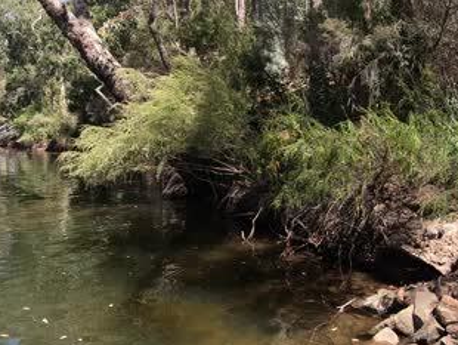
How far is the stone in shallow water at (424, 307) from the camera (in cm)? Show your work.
Edges: (421, 287), (421, 327)
Actual size: about 39.7 cm
Size in the image = 327 - 287 = 40 px
Focal length: about 680 px
Distance = focal length * actual size / size in the image = 680 * 39.7 / 40 = 674.9 cm
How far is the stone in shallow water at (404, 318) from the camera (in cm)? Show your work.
Edges: (410, 304), (410, 336)
Actual size: about 30.6 cm
Size in the image = 336 - 304 = 32 px
Distance = focal length * actual size / size in the image = 680 * 30.6 / 32 = 650.2 cm
